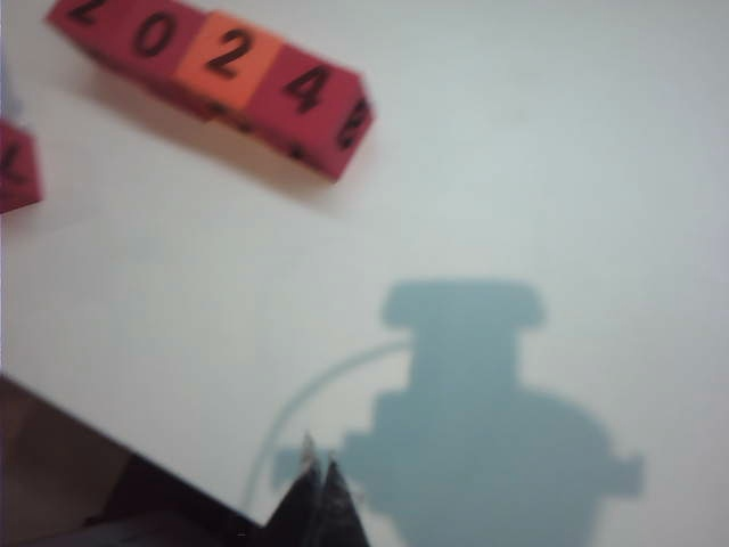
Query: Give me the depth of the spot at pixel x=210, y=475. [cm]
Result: 30.4 cm
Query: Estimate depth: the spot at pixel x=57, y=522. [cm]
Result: 106.3 cm
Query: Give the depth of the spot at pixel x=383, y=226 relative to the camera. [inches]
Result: 12.6 in
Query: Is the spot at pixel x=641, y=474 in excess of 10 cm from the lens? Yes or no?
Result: Yes
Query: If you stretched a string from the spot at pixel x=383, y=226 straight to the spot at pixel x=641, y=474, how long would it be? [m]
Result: 0.195 m
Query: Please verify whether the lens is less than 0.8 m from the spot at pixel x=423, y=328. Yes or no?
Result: Yes
